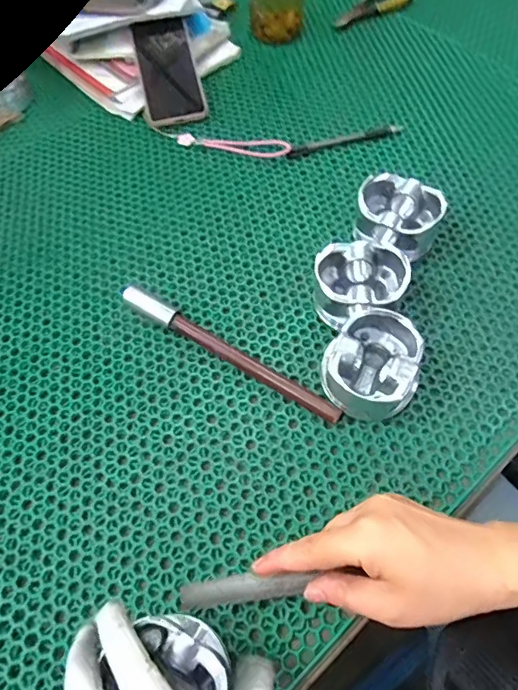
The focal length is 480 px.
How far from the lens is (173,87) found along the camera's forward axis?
62.0 centimetres

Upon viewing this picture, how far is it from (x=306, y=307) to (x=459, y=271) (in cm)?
16.7

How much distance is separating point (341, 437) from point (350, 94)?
478 mm

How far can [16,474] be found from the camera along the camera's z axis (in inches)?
16.52

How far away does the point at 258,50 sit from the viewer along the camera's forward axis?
0.702m

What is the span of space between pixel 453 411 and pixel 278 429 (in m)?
0.158

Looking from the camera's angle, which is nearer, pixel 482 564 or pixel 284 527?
pixel 482 564

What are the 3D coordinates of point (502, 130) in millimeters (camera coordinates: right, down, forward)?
(308, -273, 606)

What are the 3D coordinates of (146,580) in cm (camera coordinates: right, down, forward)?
(-8.8, 18.5, 37.4)

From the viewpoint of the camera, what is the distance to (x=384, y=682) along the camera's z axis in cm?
48.9

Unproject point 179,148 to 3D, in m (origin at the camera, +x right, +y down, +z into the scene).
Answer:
(-0.101, -0.250, 0.608)

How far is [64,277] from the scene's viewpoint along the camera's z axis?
1.705ft

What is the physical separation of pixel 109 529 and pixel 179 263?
0.903ft

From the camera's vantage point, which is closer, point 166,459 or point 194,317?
point 166,459

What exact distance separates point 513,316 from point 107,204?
468 mm

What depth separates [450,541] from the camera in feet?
0.932

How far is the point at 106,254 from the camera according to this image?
0.533m

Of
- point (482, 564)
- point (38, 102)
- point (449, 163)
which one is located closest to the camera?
point (482, 564)

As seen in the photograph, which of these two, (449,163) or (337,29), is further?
(337,29)

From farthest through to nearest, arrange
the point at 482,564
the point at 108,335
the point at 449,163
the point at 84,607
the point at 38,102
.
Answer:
the point at 38,102, the point at 449,163, the point at 108,335, the point at 84,607, the point at 482,564

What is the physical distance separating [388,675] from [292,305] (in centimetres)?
39.3

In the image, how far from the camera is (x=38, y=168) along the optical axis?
1.996 ft

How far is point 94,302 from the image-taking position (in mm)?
503
